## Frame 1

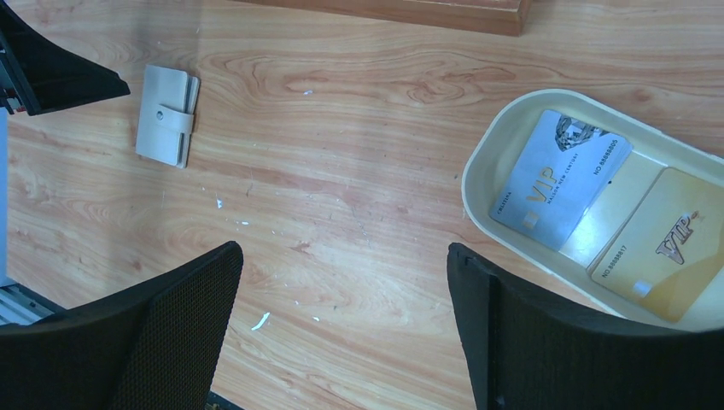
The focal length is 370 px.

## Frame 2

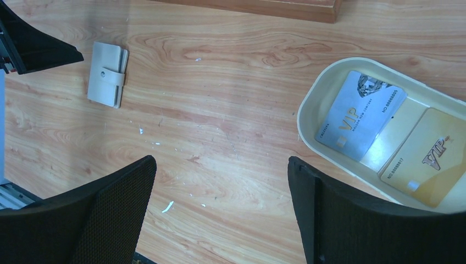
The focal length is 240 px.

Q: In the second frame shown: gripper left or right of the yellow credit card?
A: left
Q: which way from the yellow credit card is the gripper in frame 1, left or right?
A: left
